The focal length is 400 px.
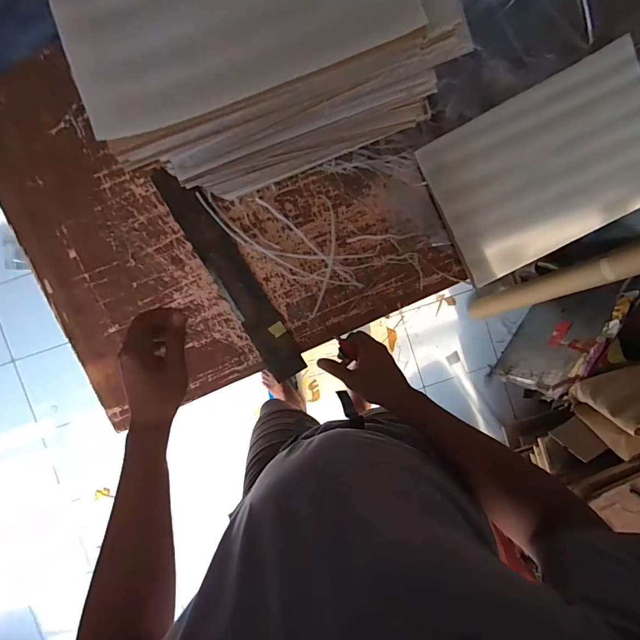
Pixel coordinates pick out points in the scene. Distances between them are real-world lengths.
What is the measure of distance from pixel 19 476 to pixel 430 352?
5.956ft

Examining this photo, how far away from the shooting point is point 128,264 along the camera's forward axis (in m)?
0.691

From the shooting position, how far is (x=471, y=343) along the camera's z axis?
5.061 feet

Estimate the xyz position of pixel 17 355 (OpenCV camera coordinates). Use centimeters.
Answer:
(-123.8, 16.1, 169.0)

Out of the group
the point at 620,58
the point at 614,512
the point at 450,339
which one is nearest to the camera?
the point at 620,58

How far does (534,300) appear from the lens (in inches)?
51.99

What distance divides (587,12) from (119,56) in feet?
2.184

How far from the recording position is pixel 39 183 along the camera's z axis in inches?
27.73

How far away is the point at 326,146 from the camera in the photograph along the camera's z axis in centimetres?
60.5

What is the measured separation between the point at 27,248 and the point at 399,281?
2.030 feet

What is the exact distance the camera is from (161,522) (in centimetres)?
45.8

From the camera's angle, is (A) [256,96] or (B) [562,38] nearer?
(A) [256,96]

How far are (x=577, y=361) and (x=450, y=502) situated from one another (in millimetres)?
943

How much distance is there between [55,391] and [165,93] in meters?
1.637

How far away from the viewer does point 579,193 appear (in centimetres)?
62.5

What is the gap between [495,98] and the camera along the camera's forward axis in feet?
2.201

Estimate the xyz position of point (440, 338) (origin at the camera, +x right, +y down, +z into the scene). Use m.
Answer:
(0.473, 0.083, 1.523)

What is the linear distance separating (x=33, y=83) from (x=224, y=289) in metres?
0.440

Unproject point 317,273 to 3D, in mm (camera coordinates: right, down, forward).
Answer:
(-3, -71, 674)

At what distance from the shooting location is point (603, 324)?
108.5 centimetres

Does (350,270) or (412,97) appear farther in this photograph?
(350,270)

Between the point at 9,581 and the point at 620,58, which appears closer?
the point at 620,58

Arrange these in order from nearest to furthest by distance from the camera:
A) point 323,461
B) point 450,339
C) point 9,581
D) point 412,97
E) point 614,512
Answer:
point 323,461 < point 412,97 < point 614,512 < point 450,339 < point 9,581
